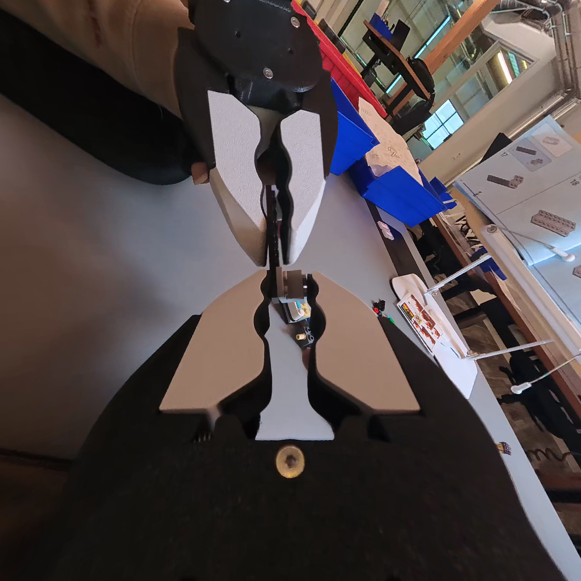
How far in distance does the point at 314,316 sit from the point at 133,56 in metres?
0.235

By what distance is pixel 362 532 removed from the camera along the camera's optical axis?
4.1 centimetres

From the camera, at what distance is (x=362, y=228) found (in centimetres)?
49.0

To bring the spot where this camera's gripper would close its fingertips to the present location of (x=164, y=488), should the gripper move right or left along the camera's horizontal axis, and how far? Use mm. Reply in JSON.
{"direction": "left", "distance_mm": 23}

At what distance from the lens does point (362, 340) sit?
0.084m

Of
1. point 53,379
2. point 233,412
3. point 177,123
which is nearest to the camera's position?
point 233,412

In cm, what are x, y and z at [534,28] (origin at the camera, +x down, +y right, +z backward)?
(-382.8, 356.7, -356.2)

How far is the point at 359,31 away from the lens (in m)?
4.851

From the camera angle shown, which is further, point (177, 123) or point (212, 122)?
point (177, 123)

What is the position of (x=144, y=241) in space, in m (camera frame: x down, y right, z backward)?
(-0.038, -0.112, -0.187)

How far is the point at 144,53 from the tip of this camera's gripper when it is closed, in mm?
196

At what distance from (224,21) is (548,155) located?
0.456 meters

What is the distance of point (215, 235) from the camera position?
0.773 feet

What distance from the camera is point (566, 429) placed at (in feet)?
3.867

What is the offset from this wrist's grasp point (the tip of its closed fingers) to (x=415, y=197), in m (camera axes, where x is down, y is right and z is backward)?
(-0.231, 0.320, -0.479)

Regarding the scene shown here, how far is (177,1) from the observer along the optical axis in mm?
166

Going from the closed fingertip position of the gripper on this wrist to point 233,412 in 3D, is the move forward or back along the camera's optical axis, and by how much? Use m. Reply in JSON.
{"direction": "back", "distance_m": 0.077}

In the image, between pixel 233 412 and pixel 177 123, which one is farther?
pixel 177 123

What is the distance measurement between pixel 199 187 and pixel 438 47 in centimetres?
489.5

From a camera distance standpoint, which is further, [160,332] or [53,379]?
[160,332]

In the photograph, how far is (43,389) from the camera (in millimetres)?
116

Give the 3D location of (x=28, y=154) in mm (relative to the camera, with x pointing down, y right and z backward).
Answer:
(-93, -179, -166)

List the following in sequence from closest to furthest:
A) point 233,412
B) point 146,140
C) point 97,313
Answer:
point 233,412 → point 97,313 → point 146,140

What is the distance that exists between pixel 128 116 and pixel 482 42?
7.060 meters

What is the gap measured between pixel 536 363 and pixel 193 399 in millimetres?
1950

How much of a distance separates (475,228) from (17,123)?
1.736ft

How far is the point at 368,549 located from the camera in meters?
0.039
